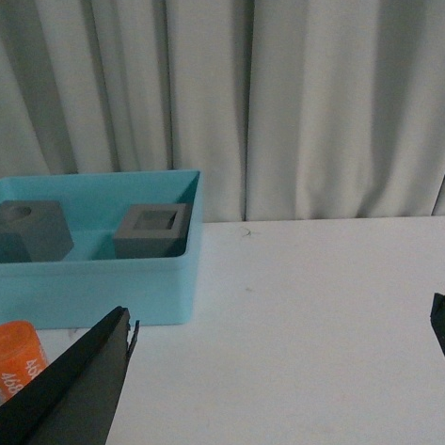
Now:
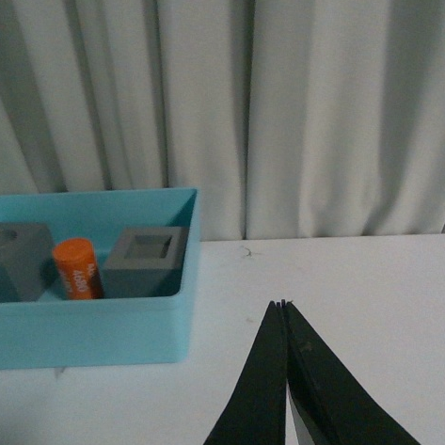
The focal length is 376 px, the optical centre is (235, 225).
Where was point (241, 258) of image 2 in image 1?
[241, 237]
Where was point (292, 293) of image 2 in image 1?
[289, 266]
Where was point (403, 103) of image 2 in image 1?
[392, 90]
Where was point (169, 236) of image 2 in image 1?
[175, 211]
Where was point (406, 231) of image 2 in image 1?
[398, 214]
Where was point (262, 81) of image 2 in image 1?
[261, 69]
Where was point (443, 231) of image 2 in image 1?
[433, 214]
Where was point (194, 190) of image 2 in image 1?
[197, 172]
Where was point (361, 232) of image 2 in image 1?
[355, 215]
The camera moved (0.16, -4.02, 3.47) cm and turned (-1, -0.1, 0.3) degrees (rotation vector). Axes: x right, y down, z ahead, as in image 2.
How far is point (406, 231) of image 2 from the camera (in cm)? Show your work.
In image 1: (398, 214)
Lens distortion: small
Corrected for the turn = (398, 214) rotated by (1, 0.1, -0.3) degrees = (399, 207)
Disparity in y = 207 - 231 = -24 px
Pixels from centre = 207 - 225 = -18 px
Depth = (focal length * move down - pixels from centre * move ahead) / disparity = (376 * (-4.02) - (-18) * 3.47) / (-24) = (-1511.52 - (-62.46)) / (-24) = -1449.06 / (-24) = 60.4 cm
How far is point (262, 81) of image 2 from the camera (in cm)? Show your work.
In image 1: (261, 69)
Lens distortion: small
Corrected for the turn = (261, 69) rotated by (1, 0.1, -0.3) degrees = (261, 61)
Disparity in y = 61 - 81 = -20 px
Pixels from centre = 61 - 225 = -164 px
Depth = (focal length * move down - pixels from centre * move ahead) / disparity = (376 * (-4.02) - (-164) * 3.47) / (-20) = (-1511.52 - (-569.08)) / (-20) = -942.44 / (-20) = 47.1 cm
